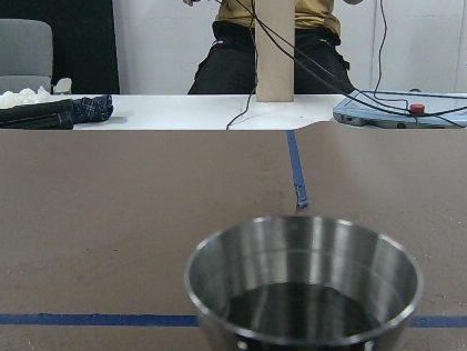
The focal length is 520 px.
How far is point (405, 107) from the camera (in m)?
1.08
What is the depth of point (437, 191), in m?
0.48
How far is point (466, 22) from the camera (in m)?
2.48
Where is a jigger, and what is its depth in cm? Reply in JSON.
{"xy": [305, 300], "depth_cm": 24.5}
